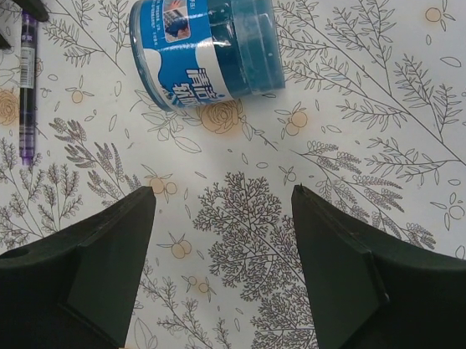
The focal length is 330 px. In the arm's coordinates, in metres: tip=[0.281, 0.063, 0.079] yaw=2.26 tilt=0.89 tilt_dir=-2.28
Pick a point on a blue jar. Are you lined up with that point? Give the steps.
Blue jar: at (203, 38)
Where the gripper would land, going straight down: (244, 180)
Error right in the picture ≈ -0.010 m
Error up in the picture ≈ 0.072 m
Picture right, in the arm's axes = (cos(yaw), sin(yaw)) = (cos(2.26), sin(2.26)) = (-0.636, 0.772)
Picture up, in the arm's axes = (-sin(yaw), cos(yaw)) = (-0.772, -0.636)
Move = error right · picture right + error up · picture up = -0.010 · (-0.636, 0.772) + 0.072 · (-0.772, -0.636) = (-0.049, -0.054) m
Target = tip + move = (0.281, 0.063) + (-0.049, -0.054) = (0.232, 0.009) m
Distance to move = √((-0.049)² + (-0.054)²) = 0.073 m
Lined up (within 0.02 m)? 0.073 ≥ 0.02, so no
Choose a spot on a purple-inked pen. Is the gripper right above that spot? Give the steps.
Purple-inked pen: at (28, 35)
Where the gripper would land, going straight down: (244, 180)
Error right in the picture ≈ -0.163 m
Error up in the picture ≈ 0.104 m
Picture right, in the arm's axes = (cos(yaw), sin(yaw)) = (cos(2.26), sin(2.26)) = (-0.636, 0.772)
Picture up, in the arm's axes = (-sin(yaw), cos(yaw)) = (-0.772, -0.636)
Move = error right · picture right + error up · picture up = -0.163 · (-0.636, 0.772) + 0.104 · (-0.772, -0.636) = (0.023, -0.192) m
Target = tip + move = (0.281, 0.063) + (0.023, -0.192) = (0.304, -0.129) m
Distance to move = √(0.023² + (-0.192)²) = 0.193 m
Lined up (within 0.02 m)? 0.193 ≥ 0.02, so no
